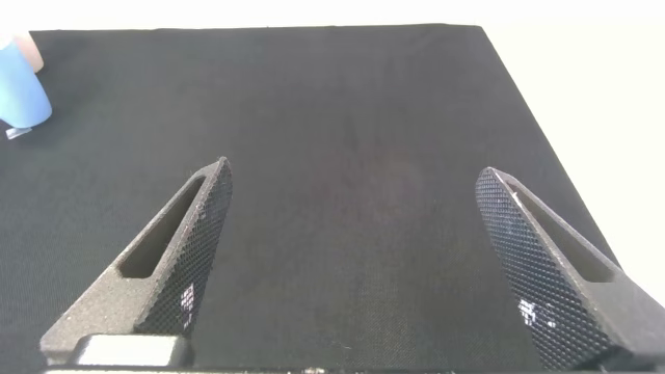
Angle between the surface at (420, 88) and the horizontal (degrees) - 2 deg
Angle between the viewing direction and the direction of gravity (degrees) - 40 deg
